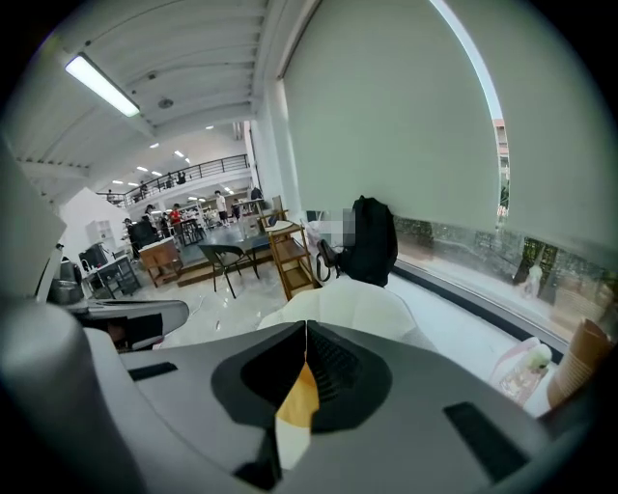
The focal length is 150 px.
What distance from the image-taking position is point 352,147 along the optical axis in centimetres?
75.0

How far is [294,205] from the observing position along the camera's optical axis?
172.8 centimetres

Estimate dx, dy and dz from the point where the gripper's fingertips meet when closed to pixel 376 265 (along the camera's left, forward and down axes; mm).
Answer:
(-351, 601, 26)

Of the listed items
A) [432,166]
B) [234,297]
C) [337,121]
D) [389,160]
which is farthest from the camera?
[234,297]

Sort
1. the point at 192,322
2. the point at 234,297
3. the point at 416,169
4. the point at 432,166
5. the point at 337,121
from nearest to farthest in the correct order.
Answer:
the point at 432,166
the point at 416,169
the point at 337,121
the point at 192,322
the point at 234,297

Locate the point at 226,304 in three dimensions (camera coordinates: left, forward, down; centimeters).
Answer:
(88.0, 139.4, 57.7)

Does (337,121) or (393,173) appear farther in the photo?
(337,121)

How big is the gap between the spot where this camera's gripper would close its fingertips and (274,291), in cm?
151.4

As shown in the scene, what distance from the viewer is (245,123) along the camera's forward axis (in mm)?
4556

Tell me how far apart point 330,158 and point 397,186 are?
1.924ft

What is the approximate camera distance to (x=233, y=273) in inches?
82.51

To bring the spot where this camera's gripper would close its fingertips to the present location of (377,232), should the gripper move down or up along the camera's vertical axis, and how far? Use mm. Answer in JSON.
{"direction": "up", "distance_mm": 145}

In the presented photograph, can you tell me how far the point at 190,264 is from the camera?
2.180 metres

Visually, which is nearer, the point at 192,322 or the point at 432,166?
the point at 432,166

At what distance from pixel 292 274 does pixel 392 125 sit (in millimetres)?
1598

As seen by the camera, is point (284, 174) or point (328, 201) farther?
point (284, 174)

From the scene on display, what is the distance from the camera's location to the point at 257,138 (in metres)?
2.290

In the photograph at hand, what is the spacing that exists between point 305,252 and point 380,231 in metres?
0.620

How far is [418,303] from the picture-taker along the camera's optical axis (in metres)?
0.587

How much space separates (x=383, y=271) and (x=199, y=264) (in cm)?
269.4

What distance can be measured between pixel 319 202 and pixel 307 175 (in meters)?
0.322

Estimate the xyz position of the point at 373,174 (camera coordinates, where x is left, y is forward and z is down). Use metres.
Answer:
(-0.347, 0.702, -0.412)

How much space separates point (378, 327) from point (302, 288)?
32.80 inches

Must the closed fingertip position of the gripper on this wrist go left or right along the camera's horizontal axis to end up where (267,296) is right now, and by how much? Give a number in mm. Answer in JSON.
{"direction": "left", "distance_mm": 421}

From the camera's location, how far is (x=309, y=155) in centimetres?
121.5

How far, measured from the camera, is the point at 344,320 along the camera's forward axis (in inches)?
23.85

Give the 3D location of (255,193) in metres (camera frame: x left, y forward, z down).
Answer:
(2.155, 5.496, -2.301)
